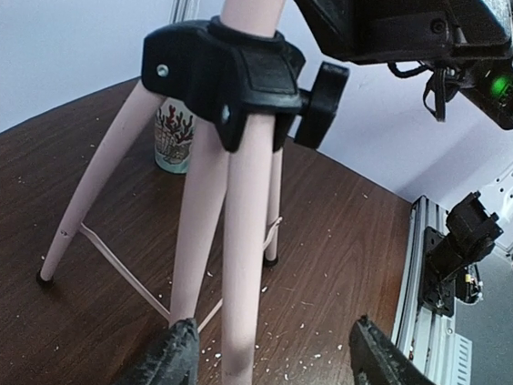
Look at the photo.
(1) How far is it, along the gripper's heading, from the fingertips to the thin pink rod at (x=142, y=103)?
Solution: 2.0 inches
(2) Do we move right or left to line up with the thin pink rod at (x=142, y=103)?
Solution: left
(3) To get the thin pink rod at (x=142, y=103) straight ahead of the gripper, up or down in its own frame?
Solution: up
